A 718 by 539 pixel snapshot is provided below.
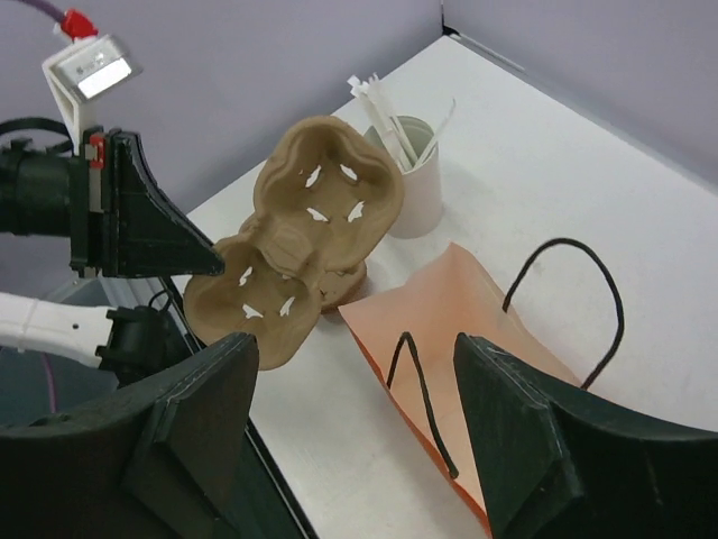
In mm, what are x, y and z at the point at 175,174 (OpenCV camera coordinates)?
(-323, -166, 784)

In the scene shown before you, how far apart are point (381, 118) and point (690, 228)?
44.6cm

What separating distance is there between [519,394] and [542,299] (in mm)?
545

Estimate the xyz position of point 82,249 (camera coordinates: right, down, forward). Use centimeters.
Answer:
(-18.3, -1.2, 29.2)

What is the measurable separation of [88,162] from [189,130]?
506 mm

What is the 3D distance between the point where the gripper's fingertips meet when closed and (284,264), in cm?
20.7

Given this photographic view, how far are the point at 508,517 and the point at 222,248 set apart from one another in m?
0.299

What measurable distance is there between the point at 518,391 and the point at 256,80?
774 mm

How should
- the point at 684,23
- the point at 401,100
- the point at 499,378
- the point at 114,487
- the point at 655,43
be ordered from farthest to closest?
the point at 401,100
the point at 655,43
the point at 684,23
the point at 499,378
the point at 114,487

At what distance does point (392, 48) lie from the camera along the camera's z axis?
0.881 meters

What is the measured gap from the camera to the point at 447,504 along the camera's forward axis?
503 mm

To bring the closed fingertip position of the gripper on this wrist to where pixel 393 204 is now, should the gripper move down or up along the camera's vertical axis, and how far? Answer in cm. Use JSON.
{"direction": "up", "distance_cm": 6.6}

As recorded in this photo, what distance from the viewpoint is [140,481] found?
7.3 cm

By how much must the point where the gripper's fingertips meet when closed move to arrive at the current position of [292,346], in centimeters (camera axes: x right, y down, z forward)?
(-5.1, 4.6, 21.8)

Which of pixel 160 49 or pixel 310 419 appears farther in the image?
pixel 160 49

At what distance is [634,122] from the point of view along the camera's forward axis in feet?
2.227

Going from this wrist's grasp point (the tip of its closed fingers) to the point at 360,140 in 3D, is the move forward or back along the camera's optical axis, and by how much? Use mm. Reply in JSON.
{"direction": "forward", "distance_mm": 179}

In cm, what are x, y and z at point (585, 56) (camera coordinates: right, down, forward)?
(35.6, -32.9, 68.2)

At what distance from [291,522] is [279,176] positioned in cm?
42.3

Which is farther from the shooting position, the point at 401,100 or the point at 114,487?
the point at 401,100

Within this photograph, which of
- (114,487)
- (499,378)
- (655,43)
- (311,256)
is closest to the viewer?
(114,487)

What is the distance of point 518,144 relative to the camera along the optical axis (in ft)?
2.372

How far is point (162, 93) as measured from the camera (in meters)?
0.676

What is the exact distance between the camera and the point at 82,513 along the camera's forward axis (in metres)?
0.060

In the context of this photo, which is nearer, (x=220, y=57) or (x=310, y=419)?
(x=310, y=419)

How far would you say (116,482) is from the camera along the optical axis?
2.60 inches

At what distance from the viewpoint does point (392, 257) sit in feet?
2.200
